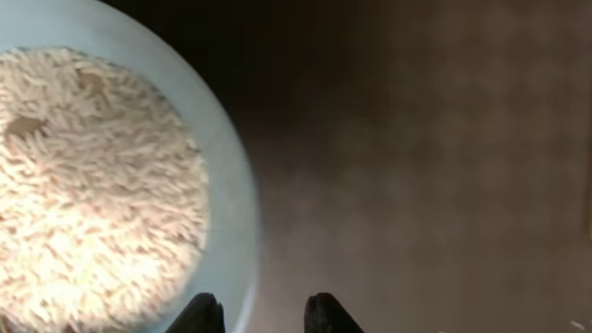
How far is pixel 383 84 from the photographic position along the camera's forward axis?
16.6 centimetres

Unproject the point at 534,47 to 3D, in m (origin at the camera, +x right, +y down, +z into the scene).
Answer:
(0.084, -0.042, 0.175)

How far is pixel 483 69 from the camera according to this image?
172 mm

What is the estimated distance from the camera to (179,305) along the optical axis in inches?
5.86

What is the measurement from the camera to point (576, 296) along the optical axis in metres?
0.20

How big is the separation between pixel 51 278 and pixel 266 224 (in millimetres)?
69

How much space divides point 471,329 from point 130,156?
0.14 m

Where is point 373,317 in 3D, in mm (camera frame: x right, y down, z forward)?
(27, 54, 179)

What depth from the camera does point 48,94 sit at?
13.4 cm

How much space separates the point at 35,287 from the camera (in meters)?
0.14

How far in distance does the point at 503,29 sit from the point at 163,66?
0.383 feet

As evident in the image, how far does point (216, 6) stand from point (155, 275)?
0.09 m

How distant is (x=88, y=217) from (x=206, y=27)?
0.07 metres

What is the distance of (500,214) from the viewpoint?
0.18 m

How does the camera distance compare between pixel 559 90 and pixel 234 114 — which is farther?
pixel 559 90

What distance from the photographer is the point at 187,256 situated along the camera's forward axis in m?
0.15

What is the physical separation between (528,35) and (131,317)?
0.535 ft

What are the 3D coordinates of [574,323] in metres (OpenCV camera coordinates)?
(0.107, 0.060, 0.197)

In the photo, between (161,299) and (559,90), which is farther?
(559,90)

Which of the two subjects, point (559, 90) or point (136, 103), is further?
point (559, 90)

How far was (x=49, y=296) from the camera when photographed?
5.59 inches
